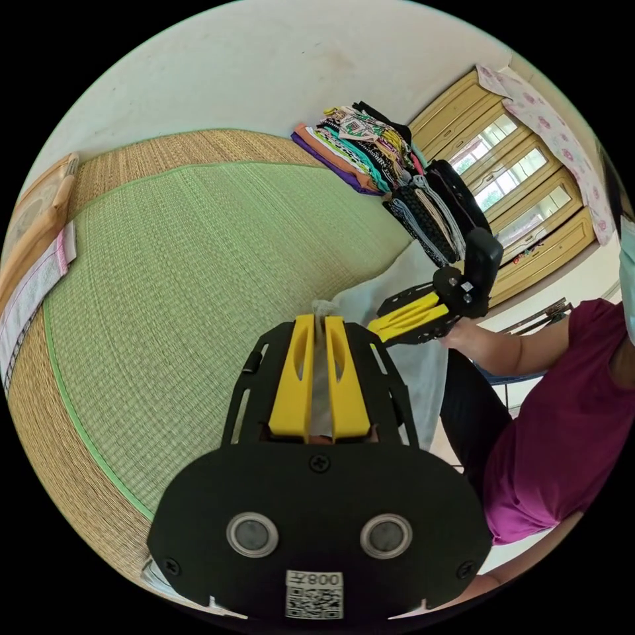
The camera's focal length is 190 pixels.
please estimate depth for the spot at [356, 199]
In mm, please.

It's about 726 mm away.

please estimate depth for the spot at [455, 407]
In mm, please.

It's about 477 mm away.

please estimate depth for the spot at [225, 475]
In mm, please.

It's about 42 mm away.

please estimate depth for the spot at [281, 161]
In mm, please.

It's about 544 mm away.

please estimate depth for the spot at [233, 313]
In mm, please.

It's about 262 mm away.

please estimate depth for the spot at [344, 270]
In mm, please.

It's about 453 mm away.

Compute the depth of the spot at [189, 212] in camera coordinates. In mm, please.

Somewhere near 278 mm.

